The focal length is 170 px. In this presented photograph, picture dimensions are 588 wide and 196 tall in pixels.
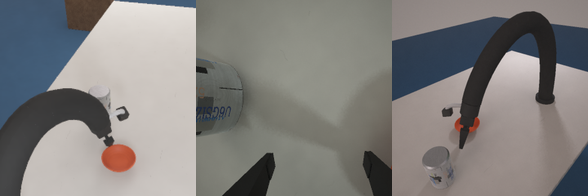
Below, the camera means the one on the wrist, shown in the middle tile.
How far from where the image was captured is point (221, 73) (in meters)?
0.141

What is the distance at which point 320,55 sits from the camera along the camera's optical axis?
0.129 meters

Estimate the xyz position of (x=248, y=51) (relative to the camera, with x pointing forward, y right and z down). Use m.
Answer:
(0.163, -0.046, -0.047)

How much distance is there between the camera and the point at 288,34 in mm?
142

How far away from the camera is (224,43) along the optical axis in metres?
0.182

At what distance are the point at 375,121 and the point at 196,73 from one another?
0.136 metres

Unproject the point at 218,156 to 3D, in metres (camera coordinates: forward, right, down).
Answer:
(0.182, -0.091, 0.067)

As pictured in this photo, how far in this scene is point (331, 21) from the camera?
0.125 m

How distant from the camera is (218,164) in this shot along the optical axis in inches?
7.23

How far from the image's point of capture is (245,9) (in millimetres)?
171

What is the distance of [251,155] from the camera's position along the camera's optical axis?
0.157 metres

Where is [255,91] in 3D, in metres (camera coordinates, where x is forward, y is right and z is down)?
(0.157, -0.037, -0.007)

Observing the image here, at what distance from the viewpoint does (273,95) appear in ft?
0.481

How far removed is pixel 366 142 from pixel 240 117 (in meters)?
0.118
